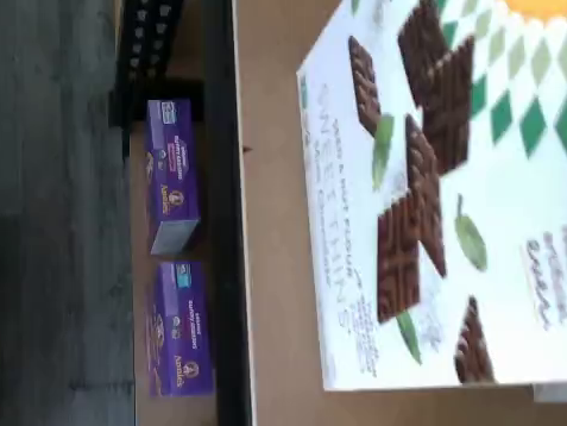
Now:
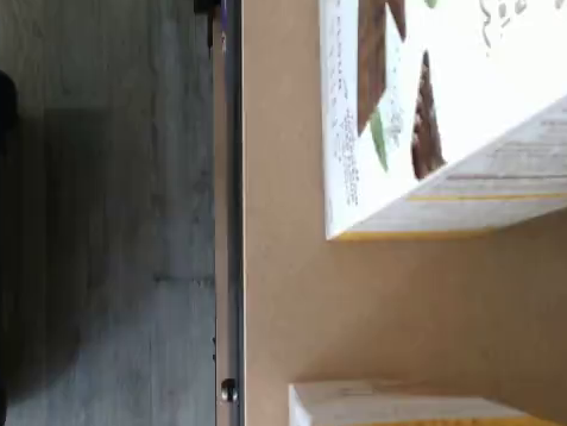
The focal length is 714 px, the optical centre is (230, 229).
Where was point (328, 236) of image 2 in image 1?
[328, 387]
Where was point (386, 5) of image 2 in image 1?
[419, 242]
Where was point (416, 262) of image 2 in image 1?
[399, 408]
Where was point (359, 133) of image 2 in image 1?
[380, 322]
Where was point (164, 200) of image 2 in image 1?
[80, 307]
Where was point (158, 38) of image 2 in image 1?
[73, 149]
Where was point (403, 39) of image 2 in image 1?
[443, 277]
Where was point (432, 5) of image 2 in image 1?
[480, 269]
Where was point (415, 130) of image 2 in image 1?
[459, 347]
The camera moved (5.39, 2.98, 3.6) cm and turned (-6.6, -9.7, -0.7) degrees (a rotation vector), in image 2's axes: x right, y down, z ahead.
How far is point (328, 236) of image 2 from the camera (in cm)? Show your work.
In image 1: (328, 387)
Lens distortion: small
With the camera's turn undone = (328, 387) rotated by (6.6, 9.7, 0.7) degrees = (451, 309)
Parallax in x = 451 − 328 = 123 px
Pixels from centre = 451 − 230 = 221 px
Depth = (focal length × move right − pixels from centre × move ahead) / parallax = (714 × 5.39 − 221 × 3.6) / 123 = (3848.46 − 795.6) / 123 = 3052.86 / 123 = 24.8 cm
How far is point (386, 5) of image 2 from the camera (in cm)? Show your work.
In image 1: (419, 242)
Lens distortion: small
With the camera's turn undone = (419, 242) rotated by (6.6, 9.7, 0.7) degrees = (557, 161)
Parallax in x = 557 − 386 = 171 px
Pixels from centre = 557 − 230 = 327 px
Depth = (focal length × move right − pixels from centre × move ahead) / parallax = (714 × 5.39 − 327 × 3.6) / 171 = (3848.46 − 1177.2) / 171 = 2671.26 / 171 = 15.6 cm
